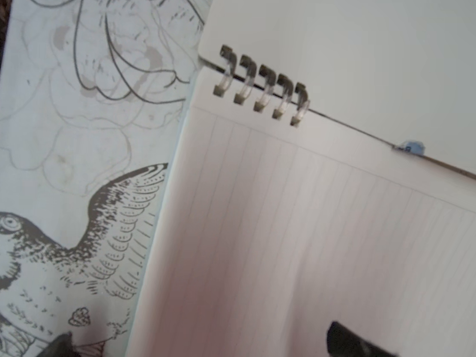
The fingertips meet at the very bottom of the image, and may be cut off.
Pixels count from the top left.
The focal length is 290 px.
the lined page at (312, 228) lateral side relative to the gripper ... right
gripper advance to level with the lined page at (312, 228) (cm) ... 6
